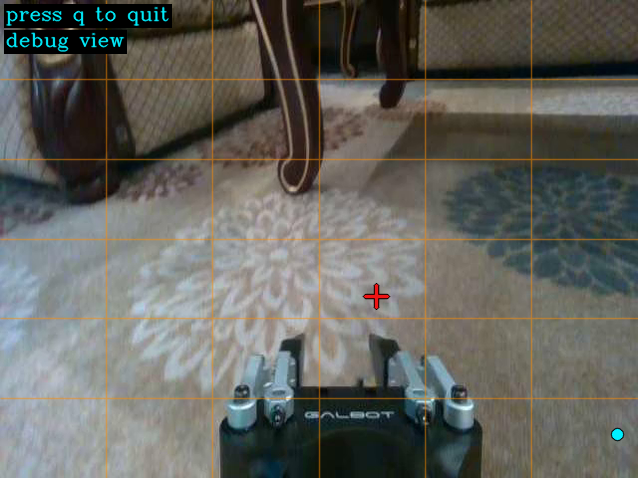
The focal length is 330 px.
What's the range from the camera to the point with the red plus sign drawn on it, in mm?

425 mm

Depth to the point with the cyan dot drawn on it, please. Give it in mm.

265 mm

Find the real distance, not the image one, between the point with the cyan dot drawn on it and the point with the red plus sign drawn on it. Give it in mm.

245 mm

